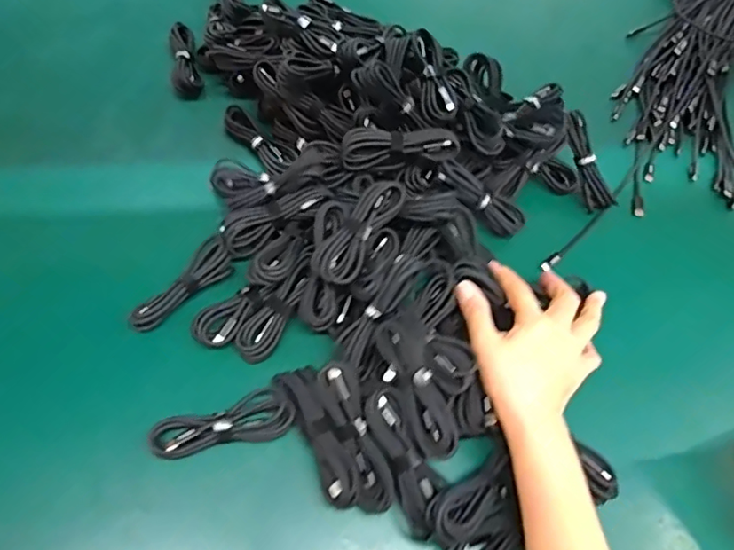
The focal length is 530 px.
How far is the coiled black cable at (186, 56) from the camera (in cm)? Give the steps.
Opposite edges: (175, 22), (192, 100)
Actual size ≈ 9.7 cm
Size in pixels = √((192 - 175)² + (100 - 22)²) = 80 px
Depth = focal length × actual size / size in pixels = 530 × 9.7 / 80 = 64.3 cm
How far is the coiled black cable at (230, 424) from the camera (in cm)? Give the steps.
Opposite edges: (151, 450), (292, 406)
Actual size ≈ 11.8 cm
Size in pixels = √((292 - 151)² + (450 - 406)²) = 148 px
Depth = focal length × actual size / size in pixels = 530 × 11.8 / 148 = 42.3 cm
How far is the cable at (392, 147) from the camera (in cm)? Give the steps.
Opposite edges: (339, 150), (459, 150)
Actual size ≈ 11.5 cm
Size in pixels = 459 - 339 = 120 px
Depth = focal length × actual size / size in pixels = 530 × 11.5 / 120 = 50.8 cm
